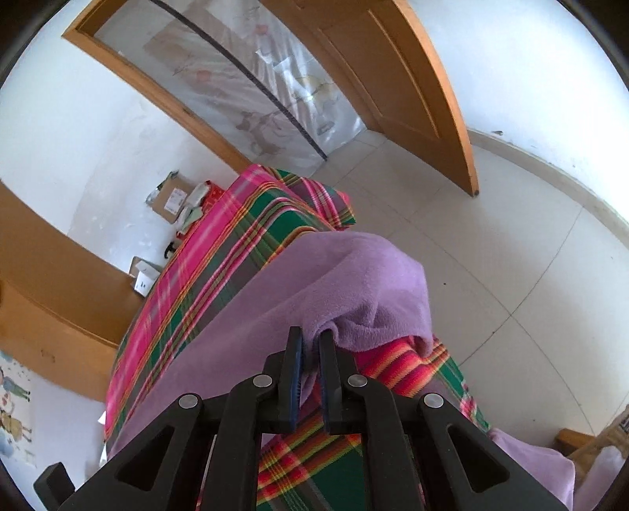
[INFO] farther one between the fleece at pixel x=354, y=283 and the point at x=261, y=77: point at x=261, y=77
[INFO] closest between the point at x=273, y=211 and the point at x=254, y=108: point at x=273, y=211
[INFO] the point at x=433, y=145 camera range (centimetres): 85.6
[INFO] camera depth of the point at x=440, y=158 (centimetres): 88.2
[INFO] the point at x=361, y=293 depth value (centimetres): 12.5
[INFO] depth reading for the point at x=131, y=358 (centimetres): 38.9
